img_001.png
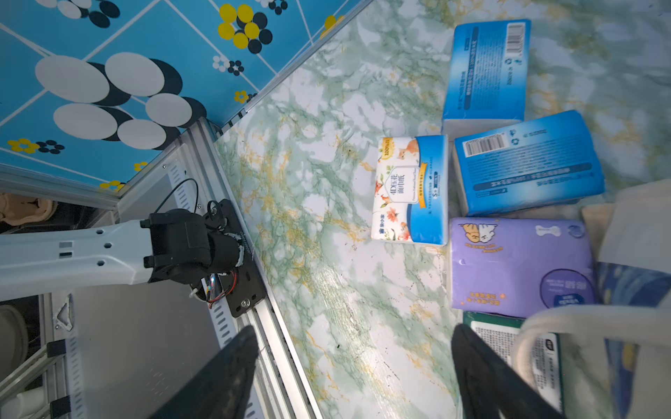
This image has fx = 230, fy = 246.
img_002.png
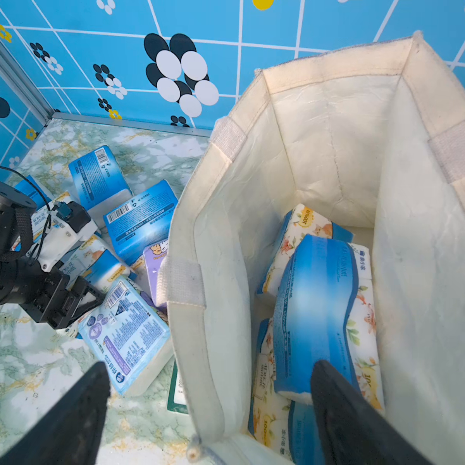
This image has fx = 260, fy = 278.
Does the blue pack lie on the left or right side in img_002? left
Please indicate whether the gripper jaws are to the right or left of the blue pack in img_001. left
